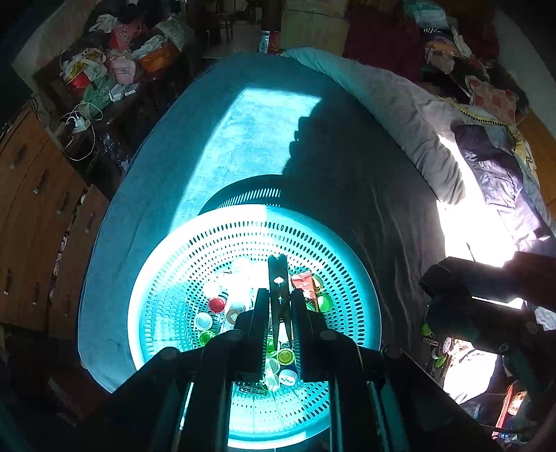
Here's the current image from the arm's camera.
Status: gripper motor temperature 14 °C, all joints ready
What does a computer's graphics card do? It processes and produces the images that are shown on the screen.
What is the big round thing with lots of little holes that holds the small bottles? It is a plastic basket.
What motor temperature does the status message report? 14 °C
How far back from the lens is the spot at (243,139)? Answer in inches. From the look of it, the spot at (243,139) is 20.2 inches from the camera.
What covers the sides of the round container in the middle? Rows of small holes
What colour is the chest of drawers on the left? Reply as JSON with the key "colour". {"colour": "brown"}
